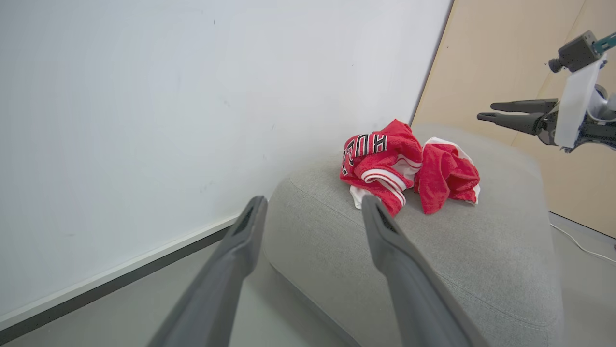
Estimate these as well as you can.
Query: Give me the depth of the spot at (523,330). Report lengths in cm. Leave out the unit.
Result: 28.9
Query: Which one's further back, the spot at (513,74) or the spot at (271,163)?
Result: spot at (513,74)
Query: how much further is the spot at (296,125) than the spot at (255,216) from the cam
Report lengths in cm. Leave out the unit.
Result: 73.6
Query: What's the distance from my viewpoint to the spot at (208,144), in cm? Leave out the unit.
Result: 60.7
